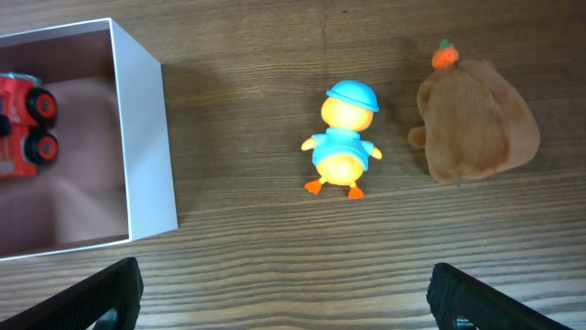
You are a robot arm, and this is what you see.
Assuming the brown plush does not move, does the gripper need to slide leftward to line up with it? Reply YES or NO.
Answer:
NO
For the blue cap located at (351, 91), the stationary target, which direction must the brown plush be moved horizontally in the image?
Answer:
left
